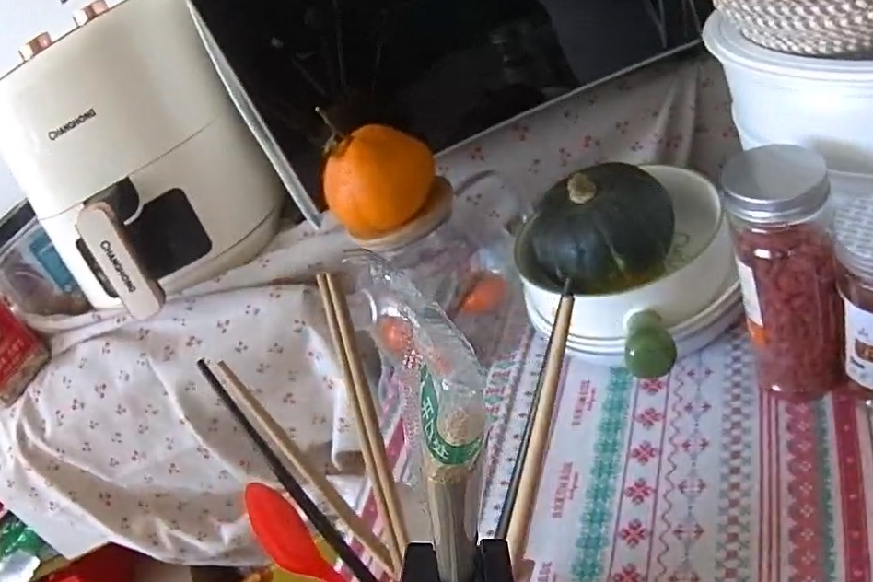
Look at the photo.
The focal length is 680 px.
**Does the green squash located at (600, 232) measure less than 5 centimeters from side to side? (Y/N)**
N.

